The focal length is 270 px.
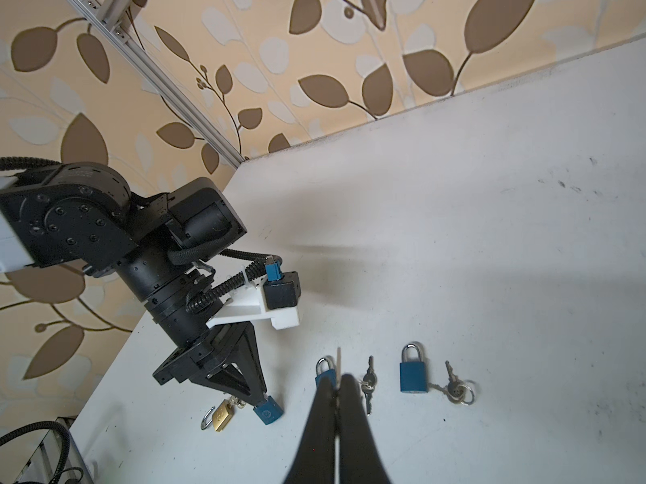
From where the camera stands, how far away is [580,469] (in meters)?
0.175

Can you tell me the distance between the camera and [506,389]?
0.218 metres

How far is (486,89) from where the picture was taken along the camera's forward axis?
423mm

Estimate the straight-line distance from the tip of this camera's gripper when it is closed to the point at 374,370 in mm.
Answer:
215

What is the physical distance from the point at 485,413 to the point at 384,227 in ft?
0.760

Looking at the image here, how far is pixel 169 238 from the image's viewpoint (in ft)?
0.914

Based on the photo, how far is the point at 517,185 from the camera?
305mm

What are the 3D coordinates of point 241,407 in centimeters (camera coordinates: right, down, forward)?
(-10.4, 20.0, 36.3)

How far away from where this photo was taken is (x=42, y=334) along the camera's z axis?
1.981 ft

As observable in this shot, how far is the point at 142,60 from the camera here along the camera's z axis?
2.340ft

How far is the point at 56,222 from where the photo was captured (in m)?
0.215

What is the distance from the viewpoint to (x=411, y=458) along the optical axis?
23.2 centimetres

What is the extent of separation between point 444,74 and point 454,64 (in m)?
0.021

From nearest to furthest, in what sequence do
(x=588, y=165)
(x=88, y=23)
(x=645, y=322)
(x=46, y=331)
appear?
(x=645, y=322) → (x=588, y=165) → (x=46, y=331) → (x=88, y=23)

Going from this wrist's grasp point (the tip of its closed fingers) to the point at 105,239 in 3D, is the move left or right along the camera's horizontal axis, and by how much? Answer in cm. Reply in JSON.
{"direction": "left", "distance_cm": 18.1}

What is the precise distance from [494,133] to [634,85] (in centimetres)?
14.2

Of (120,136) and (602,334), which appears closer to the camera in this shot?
(602,334)

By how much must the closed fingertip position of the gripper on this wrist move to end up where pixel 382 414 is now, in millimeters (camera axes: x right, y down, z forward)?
(54, 108, 167)

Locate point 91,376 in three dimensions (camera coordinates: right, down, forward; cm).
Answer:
(-52.8, 28.8, 66.4)

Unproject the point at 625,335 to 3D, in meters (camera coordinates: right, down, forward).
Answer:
(0.229, 0.066, 0.193)

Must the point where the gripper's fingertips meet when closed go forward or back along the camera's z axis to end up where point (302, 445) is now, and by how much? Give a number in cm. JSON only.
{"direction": "back", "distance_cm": 2.8}

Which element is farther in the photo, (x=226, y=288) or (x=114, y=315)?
(x=114, y=315)

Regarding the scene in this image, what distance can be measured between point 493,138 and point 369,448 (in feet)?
1.367

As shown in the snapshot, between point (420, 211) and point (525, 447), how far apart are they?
0.251m

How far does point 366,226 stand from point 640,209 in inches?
11.21

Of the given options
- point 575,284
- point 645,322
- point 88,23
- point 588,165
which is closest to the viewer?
point 645,322

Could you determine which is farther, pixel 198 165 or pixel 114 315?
pixel 198 165
